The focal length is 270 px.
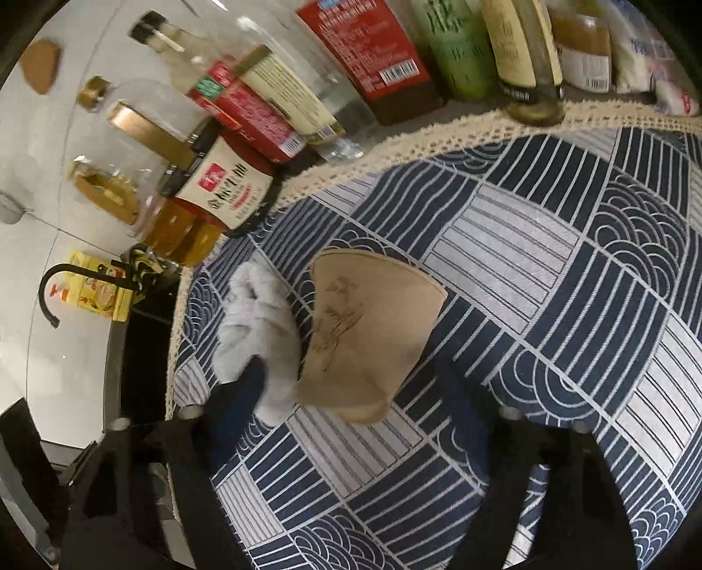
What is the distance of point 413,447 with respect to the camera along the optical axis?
0.426 feet

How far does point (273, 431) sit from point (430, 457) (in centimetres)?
12.2

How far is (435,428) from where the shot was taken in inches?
5.03

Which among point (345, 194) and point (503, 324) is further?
point (345, 194)

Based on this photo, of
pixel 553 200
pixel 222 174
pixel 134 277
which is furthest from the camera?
pixel 134 277

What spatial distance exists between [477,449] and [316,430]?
126 mm

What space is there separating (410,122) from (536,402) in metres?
0.235

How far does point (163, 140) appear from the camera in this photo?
163mm

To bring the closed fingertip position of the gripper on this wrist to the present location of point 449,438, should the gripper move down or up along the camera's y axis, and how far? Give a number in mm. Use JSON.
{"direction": "down", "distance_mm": 43}

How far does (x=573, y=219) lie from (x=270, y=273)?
20.0cm

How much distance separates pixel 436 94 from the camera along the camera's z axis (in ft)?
0.594

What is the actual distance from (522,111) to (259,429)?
324 mm

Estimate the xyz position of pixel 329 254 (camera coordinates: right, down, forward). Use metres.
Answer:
(-0.009, -0.019, 0.140)

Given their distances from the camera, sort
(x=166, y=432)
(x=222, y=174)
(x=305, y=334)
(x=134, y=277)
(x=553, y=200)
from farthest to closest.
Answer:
(x=134, y=277) > (x=222, y=174) > (x=305, y=334) > (x=553, y=200) > (x=166, y=432)

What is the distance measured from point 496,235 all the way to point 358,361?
10.9 centimetres

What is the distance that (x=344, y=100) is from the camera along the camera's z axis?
0.179 m

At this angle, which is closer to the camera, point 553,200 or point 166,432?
point 166,432

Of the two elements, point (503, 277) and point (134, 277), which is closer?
point (503, 277)

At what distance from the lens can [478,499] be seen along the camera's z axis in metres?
0.099

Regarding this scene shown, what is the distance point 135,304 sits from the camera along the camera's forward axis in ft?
1.804

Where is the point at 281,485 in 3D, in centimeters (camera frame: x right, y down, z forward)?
(-5.2, 15.1, 16.4)

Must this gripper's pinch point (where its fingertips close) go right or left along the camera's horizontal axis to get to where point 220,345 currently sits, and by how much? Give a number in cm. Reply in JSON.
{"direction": "left", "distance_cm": 7.9}

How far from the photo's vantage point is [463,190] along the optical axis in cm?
16.1

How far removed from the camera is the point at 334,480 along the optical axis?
0.478 feet

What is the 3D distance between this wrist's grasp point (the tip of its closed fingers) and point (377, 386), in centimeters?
1.8

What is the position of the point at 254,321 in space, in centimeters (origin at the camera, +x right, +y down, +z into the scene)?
(-5.6, 1.8, 15.5)

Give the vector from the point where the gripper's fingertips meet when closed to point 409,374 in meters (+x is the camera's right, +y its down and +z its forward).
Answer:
(0.034, 0.011, 0.017)
